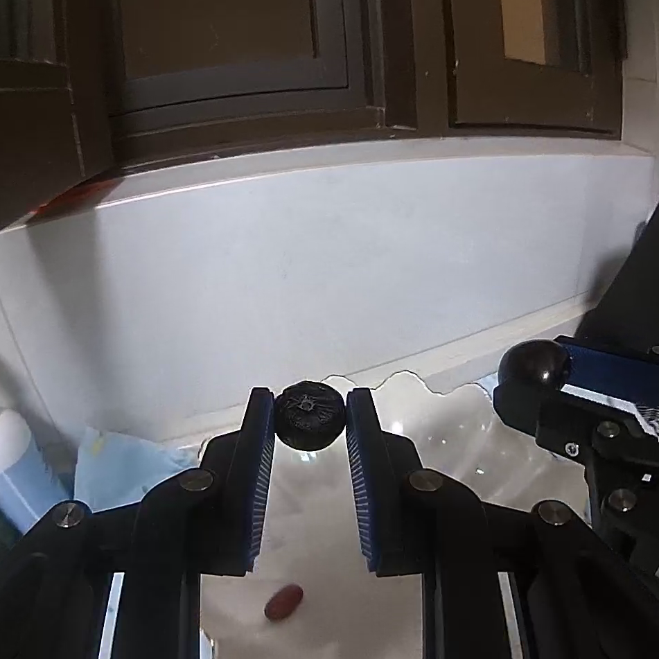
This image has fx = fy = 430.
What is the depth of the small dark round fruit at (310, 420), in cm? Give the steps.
Actual size ≈ 2.0 cm
Edges: (310, 382), (310, 451)
Size in pixels = 451 - 382 = 69 px
Depth = focal length · actual size / size in pixels = 430 · 2.0 / 69 = 12.5 cm
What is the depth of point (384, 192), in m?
0.32
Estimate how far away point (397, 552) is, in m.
0.07
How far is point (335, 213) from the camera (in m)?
0.31
